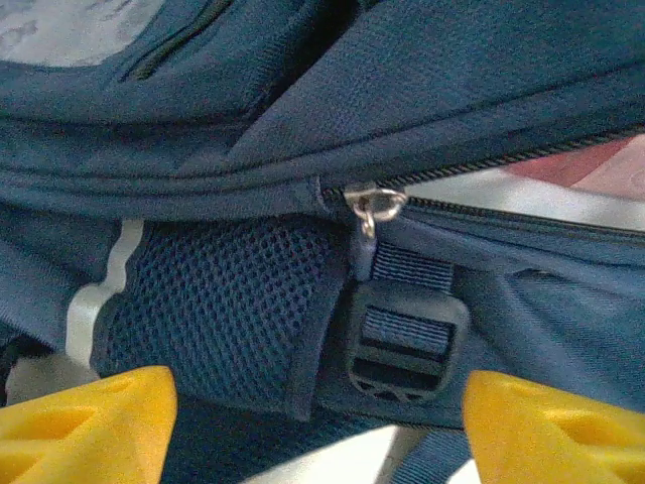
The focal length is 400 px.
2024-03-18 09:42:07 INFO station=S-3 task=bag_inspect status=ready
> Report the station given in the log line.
S-3
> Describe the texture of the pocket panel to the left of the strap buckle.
mesh with small holes
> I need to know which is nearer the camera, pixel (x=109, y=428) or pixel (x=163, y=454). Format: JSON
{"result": "pixel (x=109, y=428)"}
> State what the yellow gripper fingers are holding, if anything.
nothing
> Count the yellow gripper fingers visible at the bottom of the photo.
There are two yellow gripper fingers.
